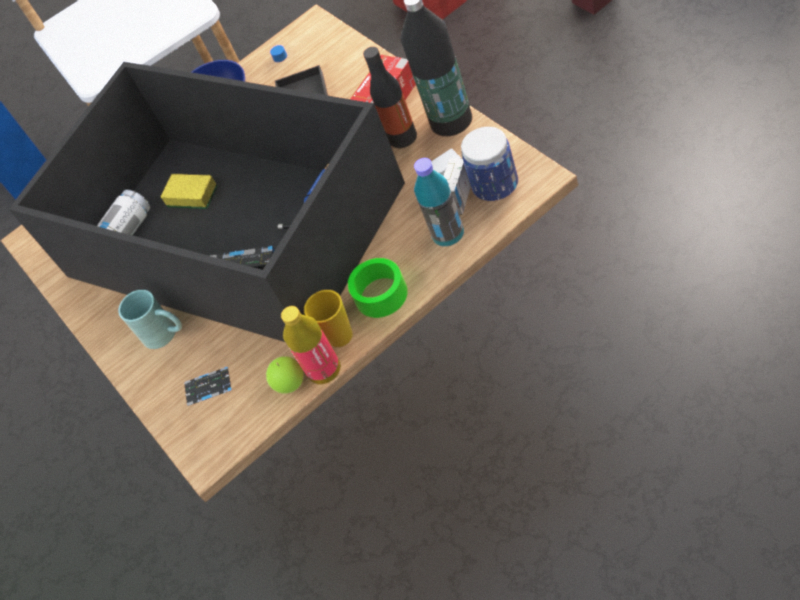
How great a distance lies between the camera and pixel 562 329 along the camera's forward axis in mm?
2545

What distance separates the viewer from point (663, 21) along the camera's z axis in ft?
10.001

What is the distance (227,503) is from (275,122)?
0.945 meters

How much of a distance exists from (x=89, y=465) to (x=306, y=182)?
103.0 cm

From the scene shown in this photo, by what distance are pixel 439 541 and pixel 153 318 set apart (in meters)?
0.815

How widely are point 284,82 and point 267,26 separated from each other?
127.5 centimetres

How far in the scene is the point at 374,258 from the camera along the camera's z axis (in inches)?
75.98

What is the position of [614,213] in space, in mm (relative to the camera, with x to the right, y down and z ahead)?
(543, -219, 2702)

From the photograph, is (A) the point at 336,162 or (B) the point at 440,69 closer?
(A) the point at 336,162

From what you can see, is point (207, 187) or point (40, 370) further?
point (40, 370)

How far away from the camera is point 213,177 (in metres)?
2.232

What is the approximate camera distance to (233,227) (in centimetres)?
213.3

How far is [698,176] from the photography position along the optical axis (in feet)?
8.855

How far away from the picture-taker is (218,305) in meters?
1.933

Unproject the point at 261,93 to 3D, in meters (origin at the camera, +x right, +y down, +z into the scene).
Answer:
(-0.263, -0.392, 2.024)

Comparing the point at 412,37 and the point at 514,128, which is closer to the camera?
the point at 412,37

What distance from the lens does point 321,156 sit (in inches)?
83.25
